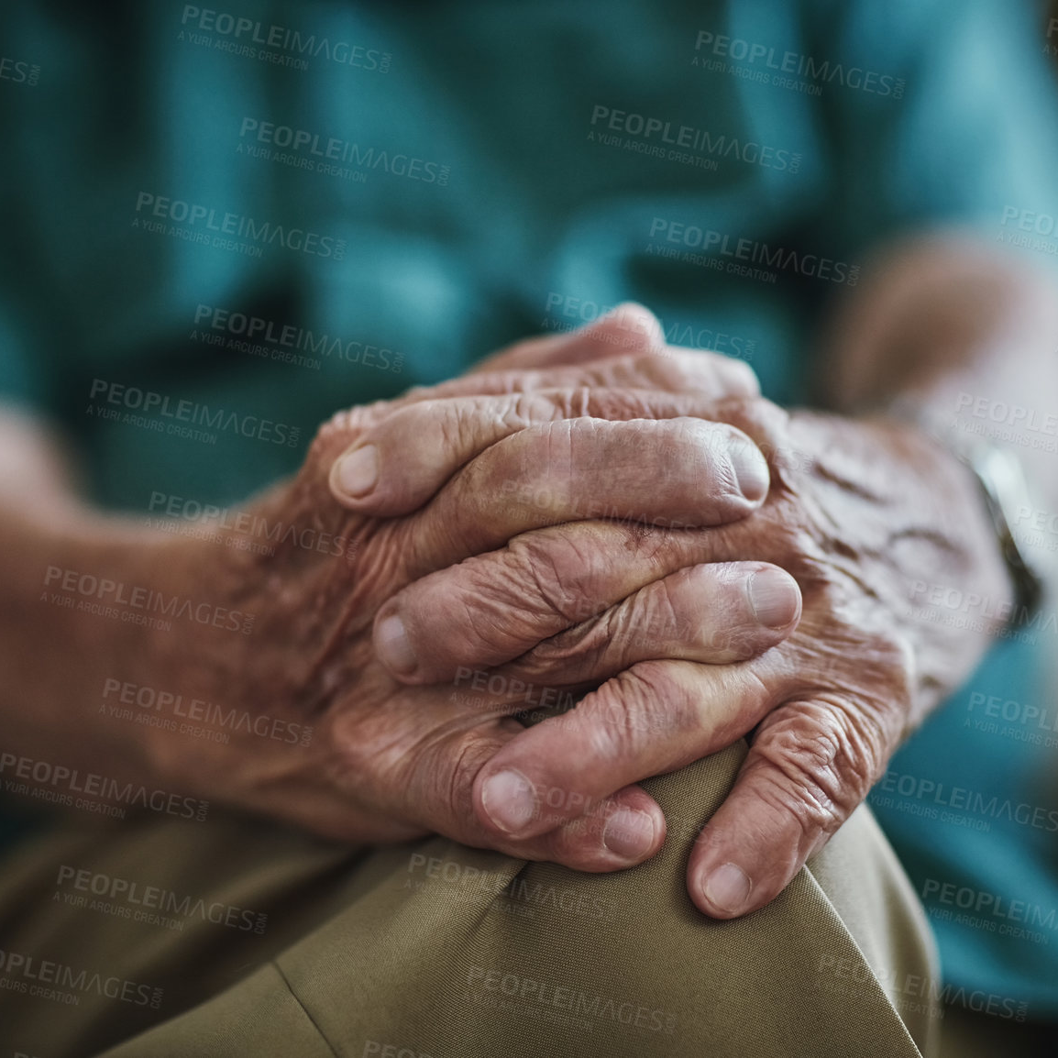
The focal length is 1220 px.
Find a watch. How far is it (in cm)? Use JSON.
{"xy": [993, 494], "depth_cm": 28.2}
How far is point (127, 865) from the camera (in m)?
0.258
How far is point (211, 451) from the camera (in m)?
0.325
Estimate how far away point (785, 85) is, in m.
0.363
